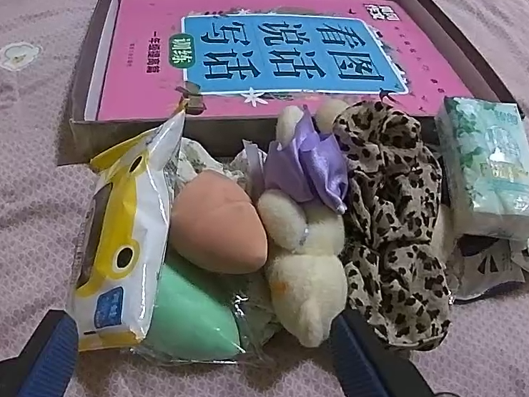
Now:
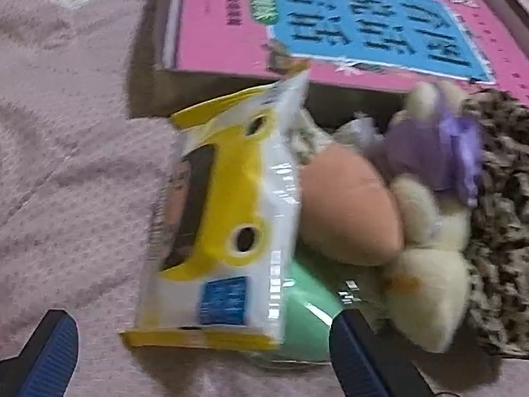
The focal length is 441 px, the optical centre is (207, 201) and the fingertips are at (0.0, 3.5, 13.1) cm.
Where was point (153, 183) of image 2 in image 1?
[76, 220]
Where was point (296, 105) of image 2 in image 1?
[173, 142]
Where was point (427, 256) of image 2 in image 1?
[295, 261]
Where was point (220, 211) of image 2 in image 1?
[109, 237]
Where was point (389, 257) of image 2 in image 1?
[258, 264]
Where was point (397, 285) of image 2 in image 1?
[273, 289]
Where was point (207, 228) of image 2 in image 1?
[100, 252]
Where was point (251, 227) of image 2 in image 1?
[129, 248]
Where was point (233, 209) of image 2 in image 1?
[116, 234]
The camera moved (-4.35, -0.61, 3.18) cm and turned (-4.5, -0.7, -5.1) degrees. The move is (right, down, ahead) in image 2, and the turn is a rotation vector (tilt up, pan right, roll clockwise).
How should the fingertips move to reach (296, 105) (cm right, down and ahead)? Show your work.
Same point in image 1: (173, 142)
Lens distortion: small
Without the rotation = (173, 142) rotated by (4.5, 0.7, 5.1) degrees = (185, 104)
Parallax in x = 185 - 296 = -111 px
Pixels from centre = 185 - 207 = -22 px
Depth = (focal length × move right - pixels from centre × move ahead) / parallax = (441 × (-4.35) - (-22) × 3.18) / (-111) = (-1918.35 - (-69.96)) / (-111) = -1848.39 / (-111) = 16.7 cm
Right of the camera ≈ 3.5 cm
Down from the camera ≈ -3.8 cm
From the fingertips = (right, down, depth) - fingertips = (3.5, -3.8, 16.7) - (0.0, 3.5, 13.1) = (3.5, -7.3, 3.6) cm
Between the fingers? no
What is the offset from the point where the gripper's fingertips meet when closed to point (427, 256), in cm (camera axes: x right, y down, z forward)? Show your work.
Same point in image 1: (295, 261)
Lens distortion: too large to triangulate
Depth by eye ≈ 14.7 cm
Right of the camera ≈ 8.1 cm
Down from the camera ≈ 2.0 cm
From the fingertips = (right, down, depth) - fingertips = (8.1, 2.0, 14.7) - (0.0, 3.5, 13.1) = (8.1, -1.5, 1.6) cm
Between the fingers? no
